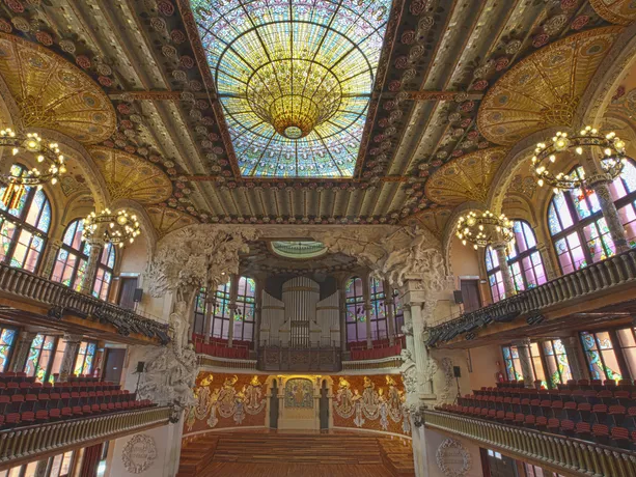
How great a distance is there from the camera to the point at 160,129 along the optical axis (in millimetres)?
11841

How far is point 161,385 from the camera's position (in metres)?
16.4

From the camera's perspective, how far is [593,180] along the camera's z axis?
32.0 feet

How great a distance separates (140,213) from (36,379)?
826 cm

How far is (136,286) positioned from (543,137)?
19090mm

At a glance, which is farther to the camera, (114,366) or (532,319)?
(114,366)

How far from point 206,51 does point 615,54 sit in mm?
10079

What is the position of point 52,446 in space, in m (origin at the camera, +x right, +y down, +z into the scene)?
(-6.77, 5.29, 8.80)

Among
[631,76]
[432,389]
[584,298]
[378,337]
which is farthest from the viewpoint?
[378,337]

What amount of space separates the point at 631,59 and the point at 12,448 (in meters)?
16.6

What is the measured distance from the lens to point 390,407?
22.2 metres

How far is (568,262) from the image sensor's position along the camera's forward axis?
14.8 m

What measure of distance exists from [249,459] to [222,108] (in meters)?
16.9

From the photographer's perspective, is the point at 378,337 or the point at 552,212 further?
the point at 378,337

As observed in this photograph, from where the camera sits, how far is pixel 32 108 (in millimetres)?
9943

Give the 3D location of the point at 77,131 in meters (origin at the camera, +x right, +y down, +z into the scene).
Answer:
(-8.00, -3.56, 11.51)

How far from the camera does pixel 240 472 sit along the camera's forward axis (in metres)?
16.3

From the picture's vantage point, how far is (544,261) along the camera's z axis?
619 inches

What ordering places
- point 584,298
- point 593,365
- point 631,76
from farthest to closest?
point 593,365 > point 631,76 > point 584,298

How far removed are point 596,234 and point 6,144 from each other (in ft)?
61.4

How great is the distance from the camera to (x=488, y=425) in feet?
36.0

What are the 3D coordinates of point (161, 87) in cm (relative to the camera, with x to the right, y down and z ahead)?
(-456, -438, 1018)

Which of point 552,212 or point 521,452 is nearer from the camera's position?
point 521,452
